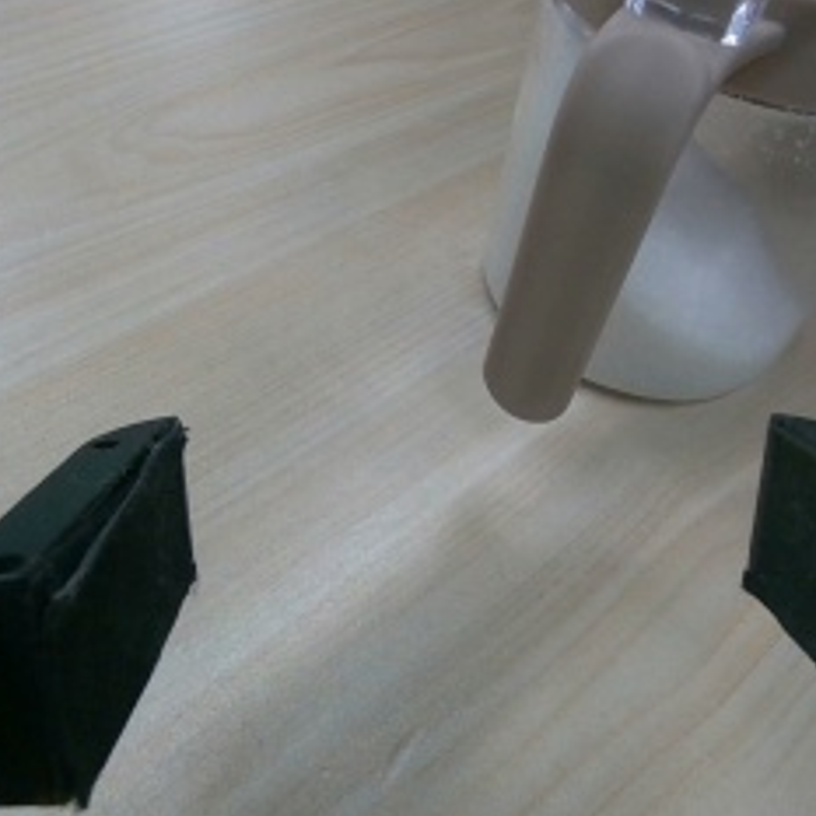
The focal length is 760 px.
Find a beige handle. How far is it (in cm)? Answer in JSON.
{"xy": [653, 68], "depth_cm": 9.9}
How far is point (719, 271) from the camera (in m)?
0.148
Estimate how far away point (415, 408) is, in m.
0.173
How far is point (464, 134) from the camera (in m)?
0.244
